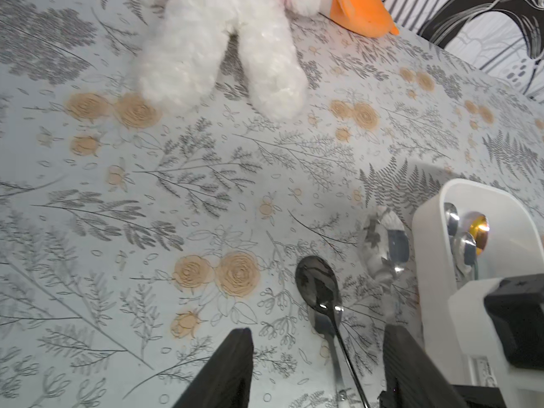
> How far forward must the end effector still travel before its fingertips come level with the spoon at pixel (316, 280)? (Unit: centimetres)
approximately 14.8 cm
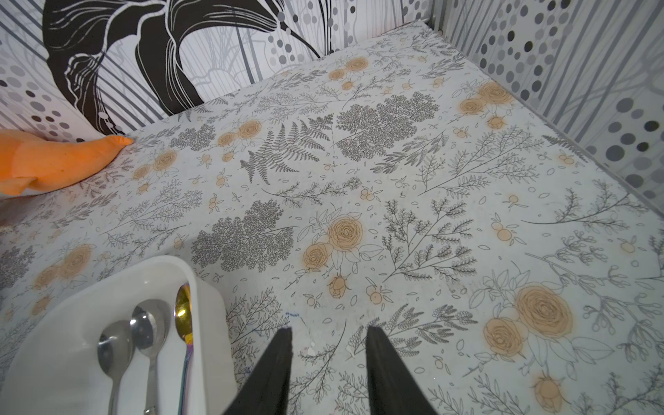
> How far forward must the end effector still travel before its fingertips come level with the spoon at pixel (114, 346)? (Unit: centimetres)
approximately 8.0 cm
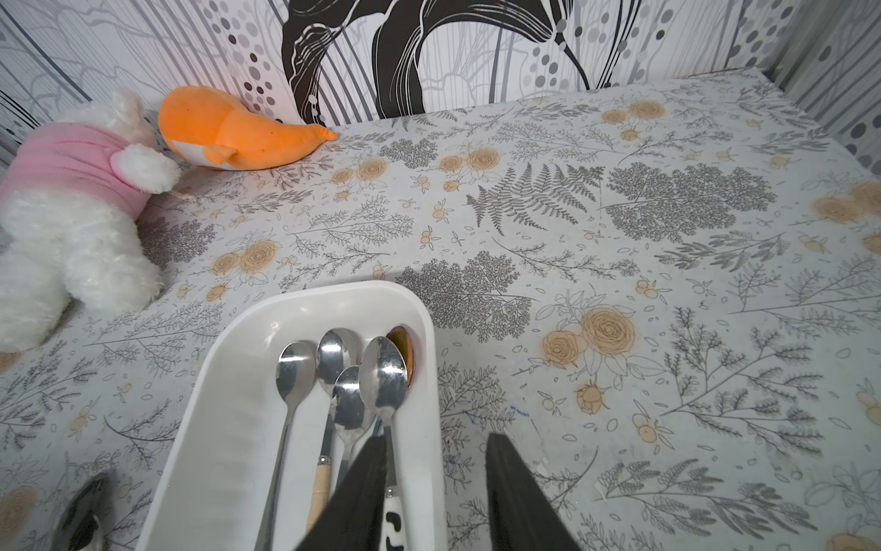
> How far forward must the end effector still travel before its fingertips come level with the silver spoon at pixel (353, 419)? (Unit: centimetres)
approximately 9.2 cm
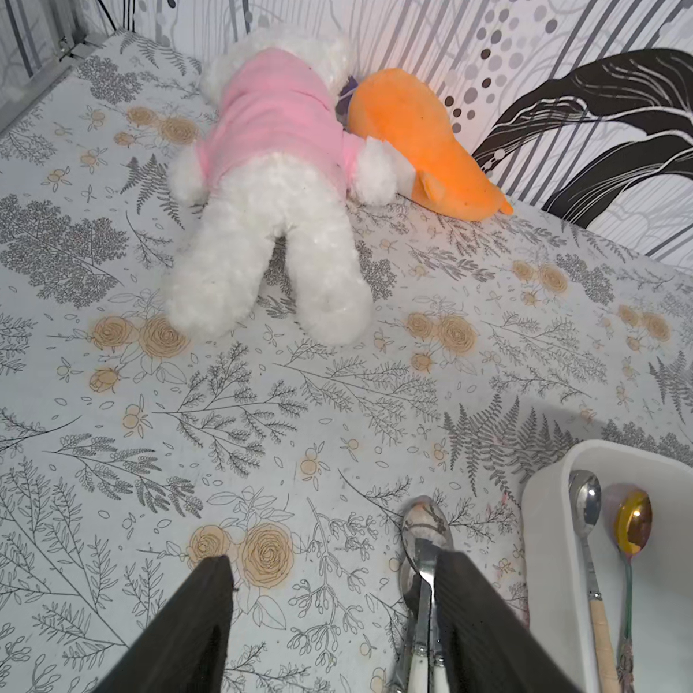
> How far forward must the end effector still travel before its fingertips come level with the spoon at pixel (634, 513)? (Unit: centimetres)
approximately 17.9 cm
